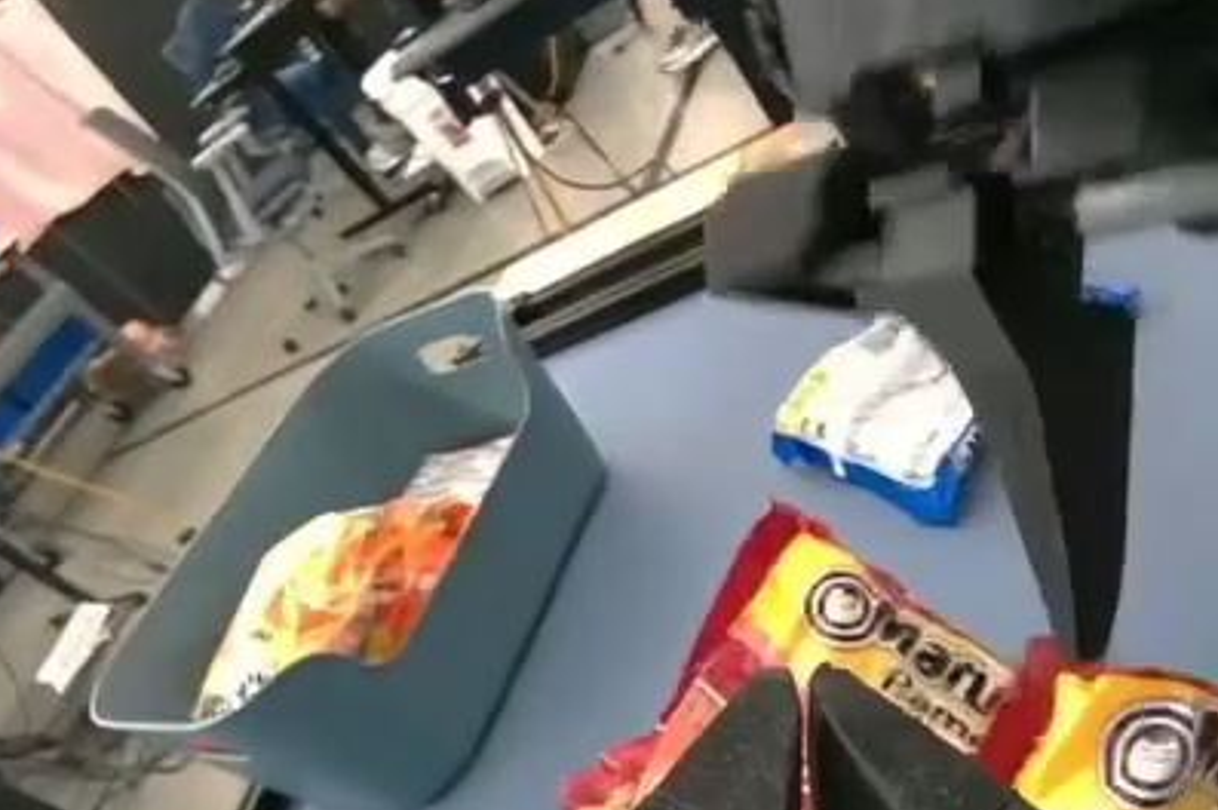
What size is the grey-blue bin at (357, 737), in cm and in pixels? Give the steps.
True span ≈ 24.8 cm
Edge pixels: (243, 772), (539, 365)
Apparent span = √((539 - 243)² + (772 - 365)²) = 503 px
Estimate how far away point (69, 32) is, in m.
4.23
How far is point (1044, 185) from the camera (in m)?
0.16
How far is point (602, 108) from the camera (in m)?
3.80
